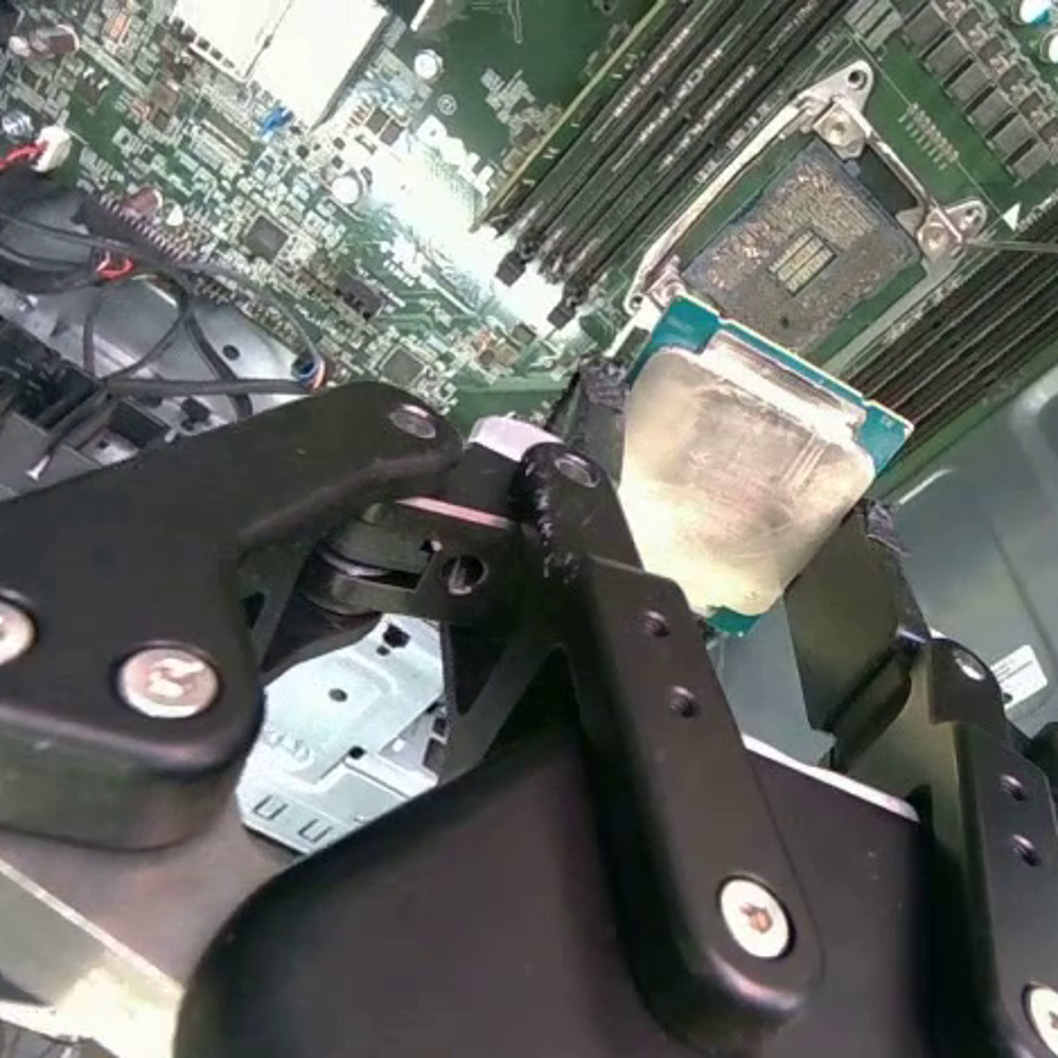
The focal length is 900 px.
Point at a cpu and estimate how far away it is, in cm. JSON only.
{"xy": [750, 486], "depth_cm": 14.6}
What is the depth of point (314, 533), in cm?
8.9
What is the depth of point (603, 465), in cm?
12.9
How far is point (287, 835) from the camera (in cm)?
33.6
